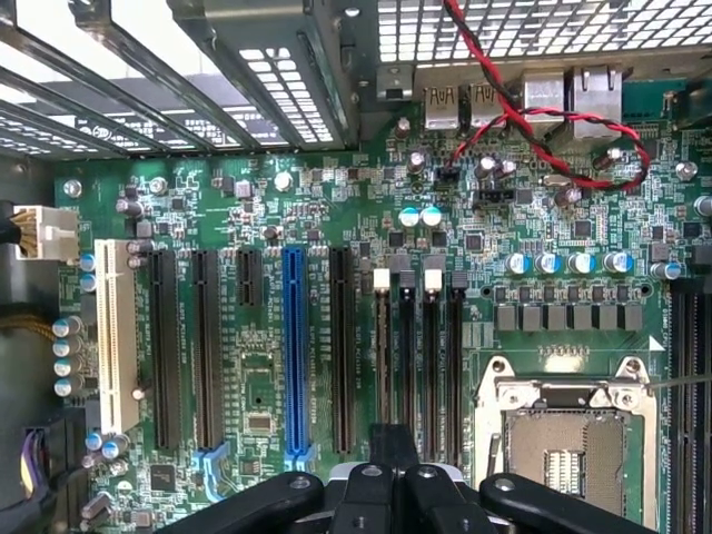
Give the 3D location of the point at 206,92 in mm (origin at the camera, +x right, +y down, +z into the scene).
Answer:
(-45, -54, 131)

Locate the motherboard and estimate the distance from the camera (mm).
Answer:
[268, 224], 198 mm

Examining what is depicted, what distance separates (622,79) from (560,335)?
10.4 cm

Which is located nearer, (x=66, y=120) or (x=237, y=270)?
(x=66, y=120)

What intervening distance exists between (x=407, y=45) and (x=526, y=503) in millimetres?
133

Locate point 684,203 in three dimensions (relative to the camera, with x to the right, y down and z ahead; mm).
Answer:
(139, -29, 183)

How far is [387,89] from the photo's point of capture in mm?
165

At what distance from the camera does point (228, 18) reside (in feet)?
0.284

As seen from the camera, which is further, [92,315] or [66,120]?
[92,315]

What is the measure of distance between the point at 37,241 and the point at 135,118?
0.074 m

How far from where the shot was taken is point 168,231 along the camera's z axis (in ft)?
0.659

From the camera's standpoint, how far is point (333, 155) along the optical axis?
0.637ft

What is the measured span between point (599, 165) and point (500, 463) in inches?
5.31

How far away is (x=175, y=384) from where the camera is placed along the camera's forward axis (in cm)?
20.0

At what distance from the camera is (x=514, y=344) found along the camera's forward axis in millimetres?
190

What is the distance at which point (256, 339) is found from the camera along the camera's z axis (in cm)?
20.0

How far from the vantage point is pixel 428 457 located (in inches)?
7.54
